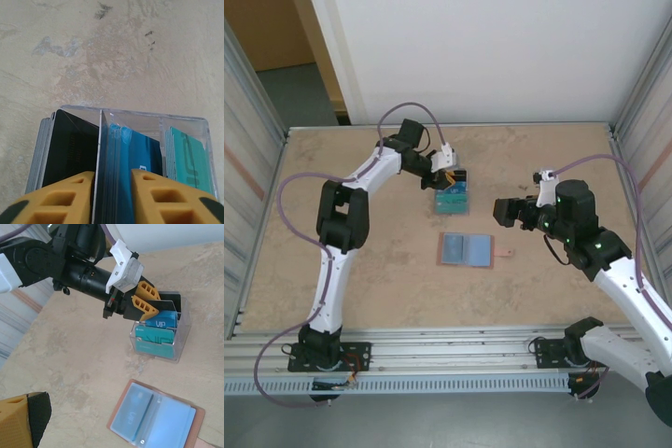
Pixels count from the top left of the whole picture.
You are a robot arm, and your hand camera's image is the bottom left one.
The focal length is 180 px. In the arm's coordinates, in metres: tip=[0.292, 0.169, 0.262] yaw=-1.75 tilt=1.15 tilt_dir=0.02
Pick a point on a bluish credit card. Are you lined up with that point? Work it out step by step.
Bluish credit card: at (137, 409)
Going straight down, the gripper lands at: (206, 446)
Error right in the image ~ -0.110 m
Error up in the image ~ 0.062 m
Image right, in the arm's axes = (cos(yaw), sin(yaw)) = (cos(-1.75), sin(-1.75)) = (-0.178, -0.984)
Image up, in the arm's axes = (-sin(yaw), cos(yaw)) = (0.984, -0.178)
Move = error right * image right + error up * image up = -0.110 * (-0.178, -0.984) + 0.062 * (0.984, -0.178) = (0.081, 0.097) m
Target = tip + move = (0.292, 0.169) + (0.081, 0.097) = (0.373, 0.266) m
Length of the move = sqrt(0.081**2 + 0.097**2) = 0.126 m
Lined up (within 0.02 m)? 0.126 >= 0.02, so no
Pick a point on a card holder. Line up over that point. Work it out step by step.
Card holder: at (154, 417)
Going straight down, the gripper lands at: (206, 446)
Error right in the image ~ -0.077 m
Error up in the image ~ 0.046 m
Image right, in the arm's axes = (cos(yaw), sin(yaw)) = (cos(-1.75), sin(-1.75)) = (-0.178, -0.984)
Image up, in the arm's axes = (-sin(yaw), cos(yaw)) = (0.984, -0.178)
Move = error right * image right + error up * image up = -0.077 * (-0.178, -0.984) + 0.046 * (0.984, -0.178) = (0.059, 0.068) m
Target = tip + move = (0.292, 0.169) + (0.059, 0.068) = (0.351, 0.237) m
Length of the move = sqrt(0.059**2 + 0.068**2) = 0.090 m
Lined up before the move (within 0.02 m)? 0.090 >= 0.02, so no
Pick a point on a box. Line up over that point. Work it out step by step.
Box: at (161, 336)
Going straight down, the gripper lands at: (206, 446)
Error right in the image ~ -0.038 m
Error up in the image ~ 0.182 m
Image right, in the arm's axes = (cos(yaw), sin(yaw)) = (cos(-1.75), sin(-1.75)) = (-0.178, -0.984)
Image up, in the arm's axes = (-sin(yaw), cos(yaw)) = (0.984, -0.178)
Move = error right * image right + error up * image up = -0.038 * (-0.178, -0.984) + 0.182 * (0.984, -0.178) = (0.186, 0.005) m
Target = tip + move = (0.292, 0.169) + (0.186, 0.005) = (0.478, 0.174) m
Length of the move = sqrt(0.186**2 + 0.005**2) = 0.186 m
Lined up before the move (within 0.02 m)? 0.186 >= 0.02, so no
